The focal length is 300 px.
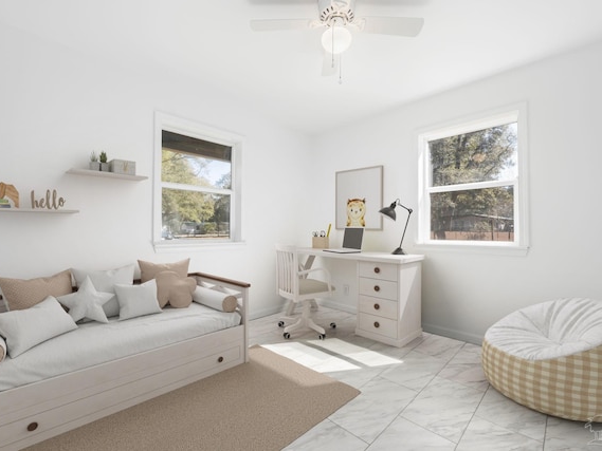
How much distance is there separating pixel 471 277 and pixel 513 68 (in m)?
1.91

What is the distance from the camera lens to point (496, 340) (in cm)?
203

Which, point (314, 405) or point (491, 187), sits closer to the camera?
point (314, 405)

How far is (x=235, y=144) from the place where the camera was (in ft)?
11.8

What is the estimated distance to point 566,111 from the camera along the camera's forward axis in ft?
7.76

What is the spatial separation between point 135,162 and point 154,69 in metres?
0.87

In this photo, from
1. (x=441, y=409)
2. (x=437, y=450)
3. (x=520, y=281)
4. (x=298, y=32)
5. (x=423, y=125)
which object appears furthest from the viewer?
(x=423, y=125)

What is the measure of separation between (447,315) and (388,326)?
0.70 meters

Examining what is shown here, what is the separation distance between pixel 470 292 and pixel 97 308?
10.3ft

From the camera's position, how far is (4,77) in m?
2.14

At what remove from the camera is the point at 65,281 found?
222 centimetres

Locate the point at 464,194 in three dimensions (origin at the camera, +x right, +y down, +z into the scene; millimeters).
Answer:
(1669, -312, 3028)

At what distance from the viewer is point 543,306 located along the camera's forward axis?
2.22m

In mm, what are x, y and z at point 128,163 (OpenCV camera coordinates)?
(-1416, -514, 2503)

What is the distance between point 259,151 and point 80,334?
8.56 ft

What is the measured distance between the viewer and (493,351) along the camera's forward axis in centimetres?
198

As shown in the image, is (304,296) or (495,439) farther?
(304,296)

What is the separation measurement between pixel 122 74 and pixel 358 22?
211 centimetres

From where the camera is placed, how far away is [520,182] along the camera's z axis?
103 inches

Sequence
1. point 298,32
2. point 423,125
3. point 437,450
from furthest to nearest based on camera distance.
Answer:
point 423,125
point 298,32
point 437,450

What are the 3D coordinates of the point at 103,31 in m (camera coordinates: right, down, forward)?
(-1.43, -1.41, 2.20)

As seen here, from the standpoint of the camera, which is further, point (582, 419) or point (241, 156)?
point (241, 156)

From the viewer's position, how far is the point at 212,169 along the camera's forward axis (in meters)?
3.45
